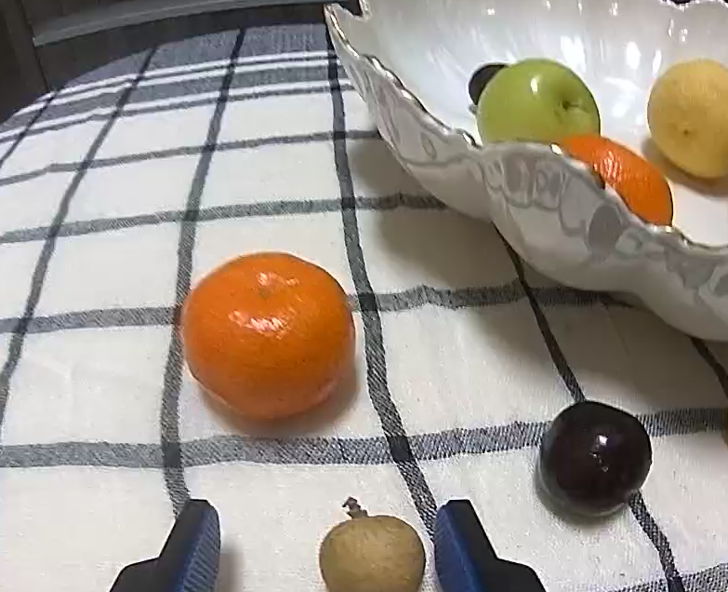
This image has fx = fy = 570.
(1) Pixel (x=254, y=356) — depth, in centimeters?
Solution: 13.5 cm
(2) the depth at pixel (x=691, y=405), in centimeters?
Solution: 16.1 cm
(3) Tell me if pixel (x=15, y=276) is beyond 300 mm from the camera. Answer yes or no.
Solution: No
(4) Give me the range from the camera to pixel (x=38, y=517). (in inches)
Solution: 5.1 in
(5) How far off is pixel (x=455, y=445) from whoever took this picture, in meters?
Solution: 0.152 m
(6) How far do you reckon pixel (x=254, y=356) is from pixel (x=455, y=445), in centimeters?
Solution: 6.0 cm
